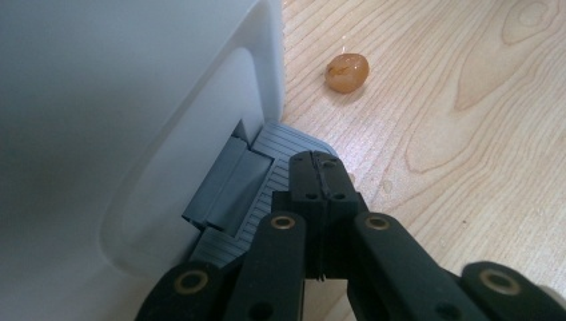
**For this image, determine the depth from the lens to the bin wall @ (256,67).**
3.9 inches

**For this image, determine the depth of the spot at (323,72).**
6.2 inches

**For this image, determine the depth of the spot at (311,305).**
4.2 inches

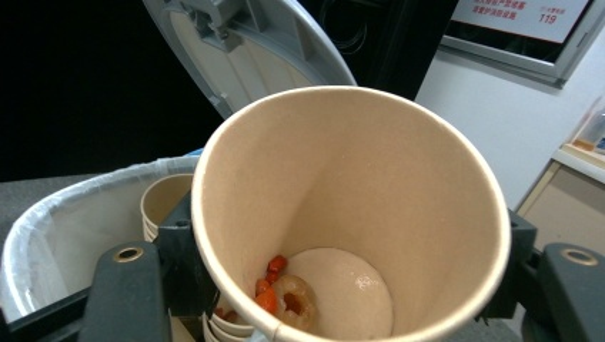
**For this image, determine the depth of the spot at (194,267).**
2.9 inches

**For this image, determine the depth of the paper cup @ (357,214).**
5.5 inches

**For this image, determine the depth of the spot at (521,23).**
46.7 inches

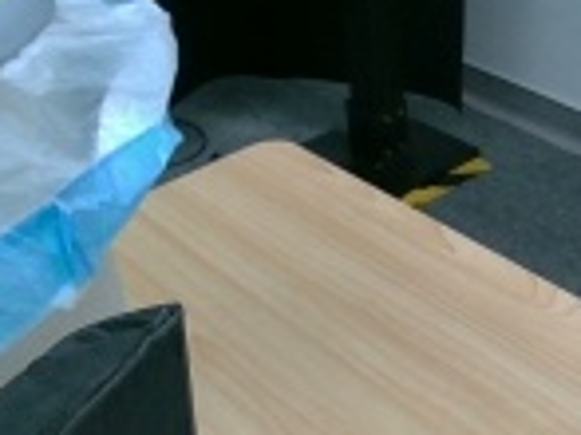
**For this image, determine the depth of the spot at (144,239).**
24.6 inches

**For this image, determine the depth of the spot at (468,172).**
69.3 inches

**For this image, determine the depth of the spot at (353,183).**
25.6 inches

